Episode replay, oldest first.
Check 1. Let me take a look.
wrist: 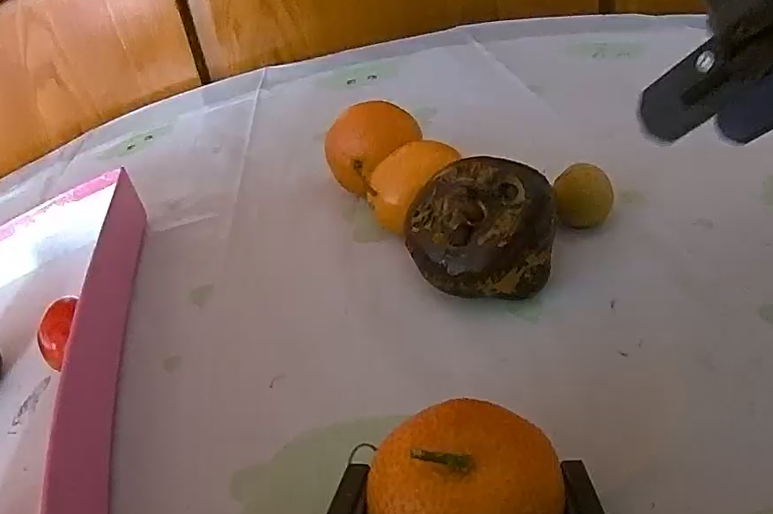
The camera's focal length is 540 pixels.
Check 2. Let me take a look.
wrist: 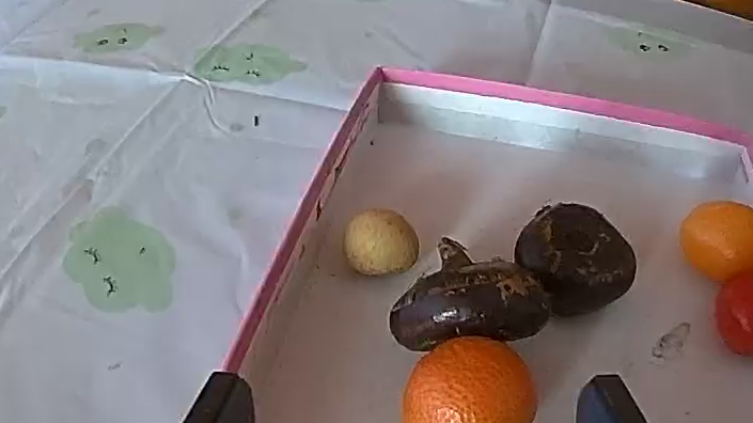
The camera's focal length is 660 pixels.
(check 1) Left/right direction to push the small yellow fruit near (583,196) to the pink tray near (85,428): left.
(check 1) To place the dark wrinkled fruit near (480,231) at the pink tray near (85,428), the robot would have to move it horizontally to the left in the image.
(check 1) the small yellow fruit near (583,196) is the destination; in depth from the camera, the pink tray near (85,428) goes farther
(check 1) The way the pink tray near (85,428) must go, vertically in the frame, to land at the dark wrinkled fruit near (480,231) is up.
